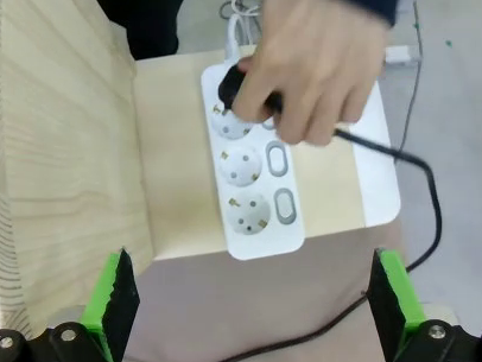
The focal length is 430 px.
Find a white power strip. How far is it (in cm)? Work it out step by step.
Pixel: (258, 195)
Endpoints: (214, 165), (290, 152)
Apparent span = sqrt((290 - 214)^2 + (165 - 152)^2) = 77 px
Physical span ≈ 6.8 cm
Depth = focal length * physical span / apparent span = 430 * 6.8 / 77 = 38.0 cm
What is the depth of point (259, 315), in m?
0.445
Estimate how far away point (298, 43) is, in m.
0.244
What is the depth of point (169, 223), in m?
0.405
